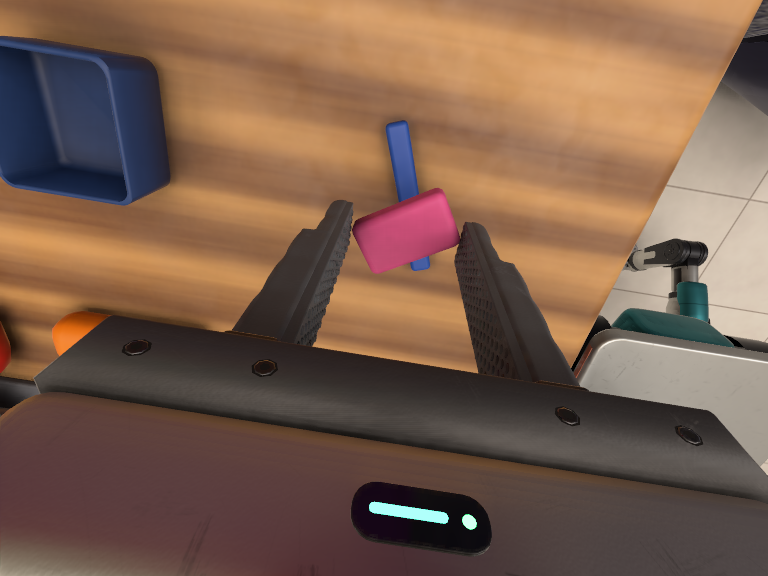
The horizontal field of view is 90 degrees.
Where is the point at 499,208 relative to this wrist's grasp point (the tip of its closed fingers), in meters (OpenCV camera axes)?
(0.065, -0.023, 0.051)

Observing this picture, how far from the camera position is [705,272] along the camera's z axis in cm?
114.6

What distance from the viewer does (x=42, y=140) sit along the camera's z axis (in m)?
0.240

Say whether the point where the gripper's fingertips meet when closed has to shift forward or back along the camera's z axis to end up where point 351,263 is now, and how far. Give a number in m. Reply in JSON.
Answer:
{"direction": "forward", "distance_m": 0.078}

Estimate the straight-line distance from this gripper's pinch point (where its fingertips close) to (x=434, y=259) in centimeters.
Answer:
7.7

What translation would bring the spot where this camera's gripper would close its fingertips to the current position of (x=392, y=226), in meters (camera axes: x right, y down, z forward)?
(-0.007, -0.001, -0.015)

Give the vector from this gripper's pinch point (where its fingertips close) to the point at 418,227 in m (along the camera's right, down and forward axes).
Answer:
(0.006, 0.000, -0.016)

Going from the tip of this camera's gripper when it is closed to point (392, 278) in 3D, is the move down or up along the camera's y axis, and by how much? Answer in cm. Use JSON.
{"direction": "down", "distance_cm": 2.2}

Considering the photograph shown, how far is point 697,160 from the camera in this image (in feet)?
3.265

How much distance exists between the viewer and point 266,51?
22.0cm

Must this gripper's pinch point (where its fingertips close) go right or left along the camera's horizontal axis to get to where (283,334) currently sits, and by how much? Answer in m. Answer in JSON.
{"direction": "left", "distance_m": 0.037}

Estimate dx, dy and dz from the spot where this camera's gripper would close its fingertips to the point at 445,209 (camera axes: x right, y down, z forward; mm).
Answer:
(18, -8, -21)

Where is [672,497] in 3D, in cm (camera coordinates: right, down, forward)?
(4.6, 3.3, 6.1)

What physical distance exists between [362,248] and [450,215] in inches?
1.85

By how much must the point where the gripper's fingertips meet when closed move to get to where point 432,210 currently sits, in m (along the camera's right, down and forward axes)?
(0.012, -0.008, -0.020)

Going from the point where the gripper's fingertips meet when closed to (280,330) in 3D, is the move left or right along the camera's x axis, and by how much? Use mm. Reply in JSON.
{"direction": "left", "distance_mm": 38}

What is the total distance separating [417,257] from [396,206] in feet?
0.092

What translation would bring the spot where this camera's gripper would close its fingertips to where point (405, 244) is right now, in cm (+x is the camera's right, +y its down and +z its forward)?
(-0.1, 0.7, -1.1)

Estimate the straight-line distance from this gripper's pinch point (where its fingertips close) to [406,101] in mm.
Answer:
84

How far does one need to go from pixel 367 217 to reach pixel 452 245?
4.5cm
